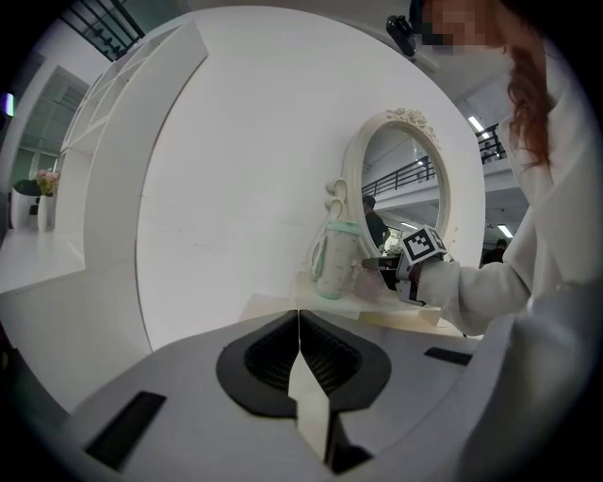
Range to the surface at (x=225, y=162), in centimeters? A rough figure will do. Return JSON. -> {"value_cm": 40}
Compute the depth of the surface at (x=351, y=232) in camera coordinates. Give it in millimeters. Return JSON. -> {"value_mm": 309}
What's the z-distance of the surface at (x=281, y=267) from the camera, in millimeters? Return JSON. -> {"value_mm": 443}
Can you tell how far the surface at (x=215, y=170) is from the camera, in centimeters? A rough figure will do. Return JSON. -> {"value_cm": 40}
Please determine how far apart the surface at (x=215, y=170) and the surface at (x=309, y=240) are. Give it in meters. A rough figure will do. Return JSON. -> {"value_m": 0.39}
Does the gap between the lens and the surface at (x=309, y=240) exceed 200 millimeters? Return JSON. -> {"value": true}
